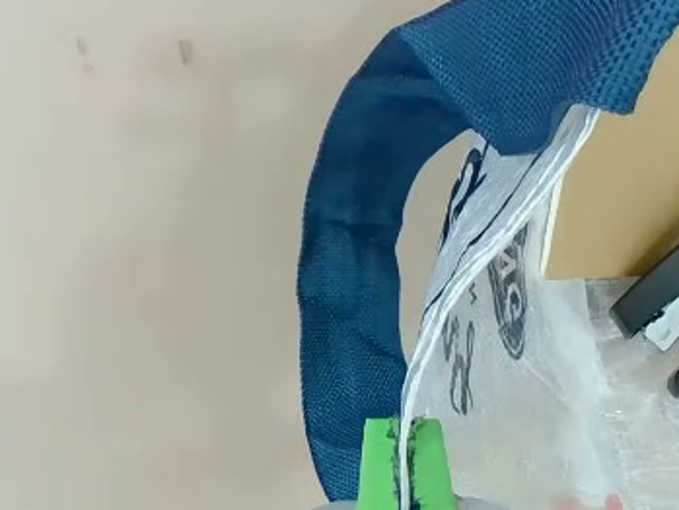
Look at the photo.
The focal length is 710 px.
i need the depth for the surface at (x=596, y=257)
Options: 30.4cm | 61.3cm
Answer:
30.4cm
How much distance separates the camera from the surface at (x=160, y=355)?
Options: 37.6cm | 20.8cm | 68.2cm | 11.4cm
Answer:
37.6cm
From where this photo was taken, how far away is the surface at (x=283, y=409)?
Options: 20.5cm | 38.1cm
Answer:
38.1cm
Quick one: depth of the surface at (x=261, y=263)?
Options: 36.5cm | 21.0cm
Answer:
36.5cm
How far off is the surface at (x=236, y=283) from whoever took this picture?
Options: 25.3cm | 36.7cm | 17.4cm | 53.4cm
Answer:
36.7cm
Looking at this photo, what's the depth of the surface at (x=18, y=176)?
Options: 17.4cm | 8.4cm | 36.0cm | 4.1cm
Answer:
36.0cm
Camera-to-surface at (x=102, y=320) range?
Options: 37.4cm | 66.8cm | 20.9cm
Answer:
37.4cm
